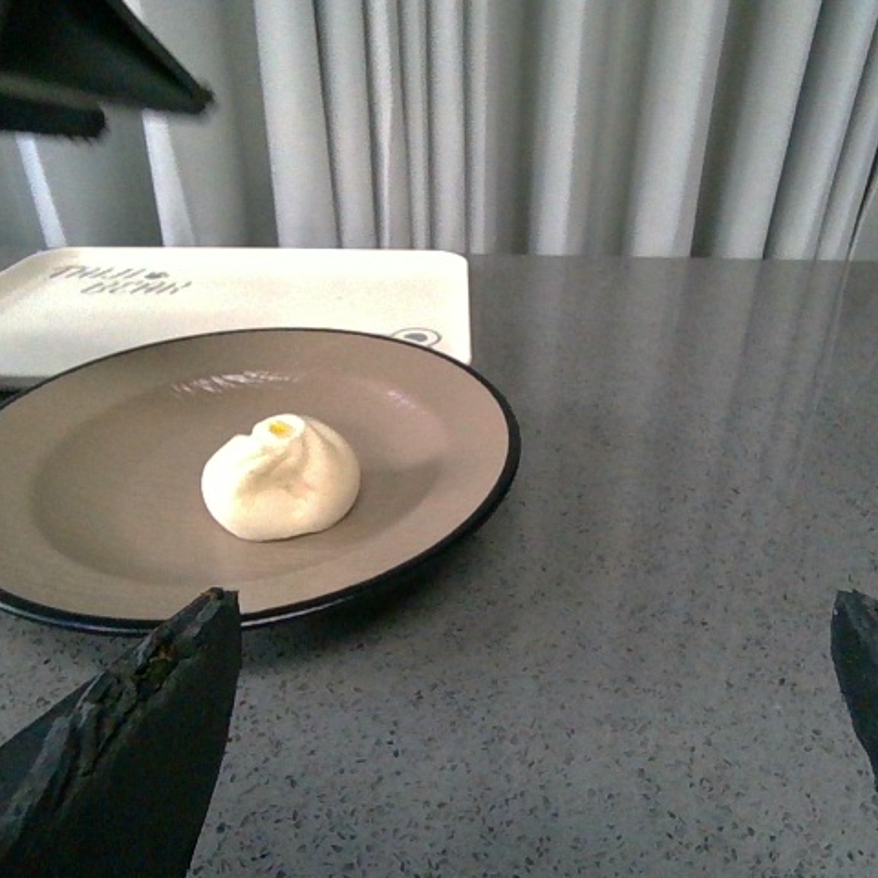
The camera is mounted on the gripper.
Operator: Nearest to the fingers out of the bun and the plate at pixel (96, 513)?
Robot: bun
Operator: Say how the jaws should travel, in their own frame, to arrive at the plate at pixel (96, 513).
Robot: left 0.157 m; down 0.100 m; forward 0.164 m
